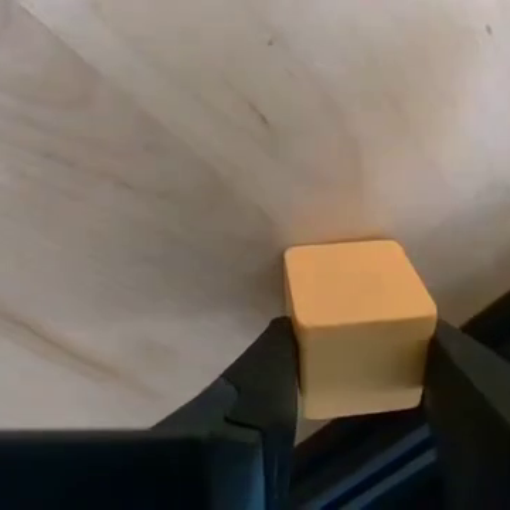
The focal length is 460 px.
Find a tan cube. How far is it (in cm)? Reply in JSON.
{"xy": [360, 303], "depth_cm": 9.4}
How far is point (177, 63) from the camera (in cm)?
8.6
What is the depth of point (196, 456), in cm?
4.2
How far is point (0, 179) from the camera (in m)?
0.091
